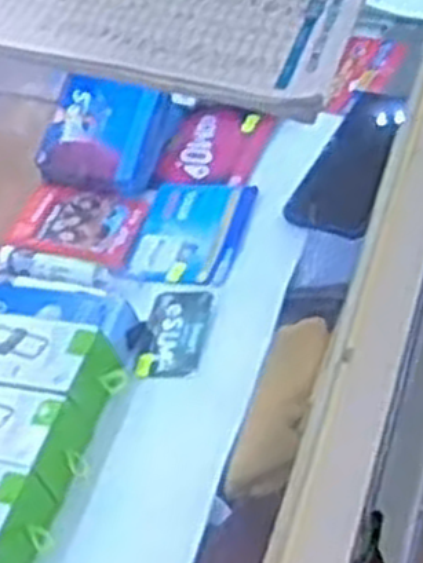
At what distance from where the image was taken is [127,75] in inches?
28.11

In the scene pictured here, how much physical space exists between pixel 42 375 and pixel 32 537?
118 millimetres

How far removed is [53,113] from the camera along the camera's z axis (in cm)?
102.8

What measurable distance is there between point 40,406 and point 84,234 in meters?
0.213

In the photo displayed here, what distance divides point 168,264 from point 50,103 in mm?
207

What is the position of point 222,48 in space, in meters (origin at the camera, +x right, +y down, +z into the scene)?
(0.007, -0.155, 0.723)

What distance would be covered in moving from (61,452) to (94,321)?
0.387ft

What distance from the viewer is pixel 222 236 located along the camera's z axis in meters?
0.953

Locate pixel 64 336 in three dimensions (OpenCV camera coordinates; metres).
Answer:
(-0.112, 0.041, 0.855)

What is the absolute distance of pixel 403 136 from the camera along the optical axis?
0.679m

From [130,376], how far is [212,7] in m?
0.300

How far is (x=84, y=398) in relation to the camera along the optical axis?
84.1cm

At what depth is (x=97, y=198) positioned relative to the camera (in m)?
1.010

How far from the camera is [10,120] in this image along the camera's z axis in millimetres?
1031

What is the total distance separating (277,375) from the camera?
1072 millimetres

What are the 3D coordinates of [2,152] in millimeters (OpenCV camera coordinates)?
(-195, -122, 1034)

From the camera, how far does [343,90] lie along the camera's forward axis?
1.039m
